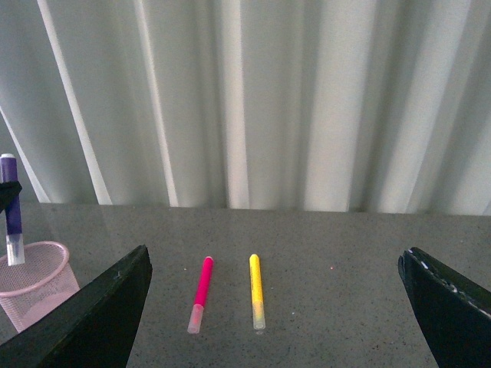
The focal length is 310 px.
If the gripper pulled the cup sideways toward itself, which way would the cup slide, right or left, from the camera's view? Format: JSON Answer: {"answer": "right"}
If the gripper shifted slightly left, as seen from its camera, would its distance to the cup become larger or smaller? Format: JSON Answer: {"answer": "smaller"}
